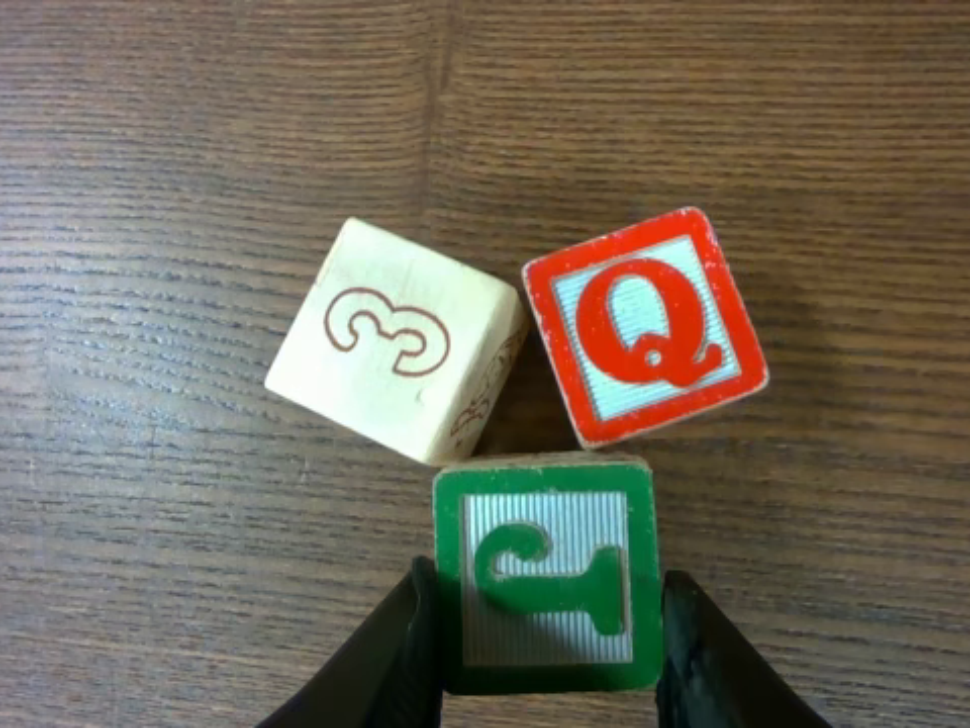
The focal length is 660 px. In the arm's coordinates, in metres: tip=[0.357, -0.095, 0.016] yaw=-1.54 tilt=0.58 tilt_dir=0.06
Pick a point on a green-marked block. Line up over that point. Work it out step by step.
Green-marked block: at (544, 516)
Spot straight below the gripper: (552, 603)
Gap right in the image ≈ -0.001 m
Gap up in the image ≈ 0.013 m
Image right, in the arm's axes = (cos(yaw), sin(yaw)) = (cos(-1.54), sin(-1.54)) = (0.031, -1.000)
Image up, in the arm's axes = (-sin(yaw), cos(yaw)) = (1.000, 0.031)
Move = gap right × image right + gap up × image up = -0.001 × (0.031, -1.000) + 0.013 × (1.000, 0.031) = (0.013, 0.001) m
Target = tip + move = (0.357, -0.095) + (0.013, 0.001) = (0.370, -0.094) m
Distance to move = √(0.013² + 0.001²) = 0.013 m
Lined up already (within 0.02 m)? 0.013 < 0.02, so yes
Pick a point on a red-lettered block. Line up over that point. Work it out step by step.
Red-lettered block: at (633, 294)
Spot straight below the gripper: (552, 603)
Gap right in the image ≈ 0.012 m
Gap up in the image ≈ 0.046 m
Image right, in the arm's axes = (cos(yaw), sin(yaw)) = (cos(-1.54), sin(-1.54)) = (0.031, -1.000)
Image up, in the arm's axes = (-sin(yaw), cos(yaw)) = (1.000, 0.031)
Move = gap right × image right + gap up × image up = 0.012 × (0.031, -1.000) + 0.046 × (1.000, 0.031) = (0.046, -0.011) m
Target = tip + move = (0.357, -0.095) + (0.046, -0.011) = (0.403, -0.106) m
Distance to move = √(0.046² + (-0.011)²) = 0.047 m
Lined up already (within 0.02 m)? 0.047 ≥ 0.02, so no
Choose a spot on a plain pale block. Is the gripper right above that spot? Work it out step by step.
Plain pale block: at (409, 330)
Spot straight below the gripper: (552, 603)
Gap right in the image ≈ -0.022 m
Gap up in the image ≈ 0.040 m
Image right, in the arm's axes = (cos(yaw), sin(yaw)) = (cos(-1.54), sin(-1.54)) = (0.031, -1.000)
Image up, in the arm's axes = (-sin(yaw), cos(yaw)) = (1.000, 0.031)
Move = gap right × image right + gap up × image up = -0.022 × (0.031, -1.000) + 0.040 × (1.000, 0.031) = (0.039, 0.023) m
Target = tip + move = (0.357, -0.095) + (0.039, 0.023) = (0.396, -0.072) m
Distance to move = √(0.039² + 0.023²) = 0.045 m
Lined up (within 0.02 m)? 0.045 ≥ 0.02, so no
